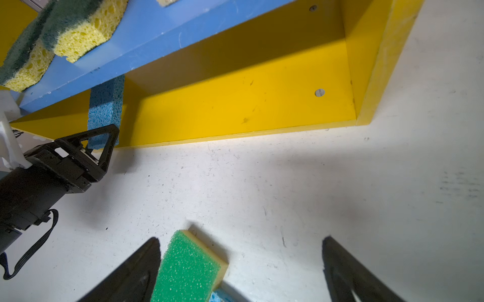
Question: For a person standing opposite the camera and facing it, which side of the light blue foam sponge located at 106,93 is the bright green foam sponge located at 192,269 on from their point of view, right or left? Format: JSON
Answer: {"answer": "left"}

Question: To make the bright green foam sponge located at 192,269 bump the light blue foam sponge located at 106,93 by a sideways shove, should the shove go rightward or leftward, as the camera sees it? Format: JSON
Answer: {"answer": "leftward"}

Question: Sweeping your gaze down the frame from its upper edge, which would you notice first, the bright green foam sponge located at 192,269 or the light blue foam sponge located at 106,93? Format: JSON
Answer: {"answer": "the light blue foam sponge"}

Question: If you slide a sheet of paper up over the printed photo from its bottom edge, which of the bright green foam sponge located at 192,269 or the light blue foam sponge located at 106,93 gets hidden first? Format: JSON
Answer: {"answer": "the bright green foam sponge"}

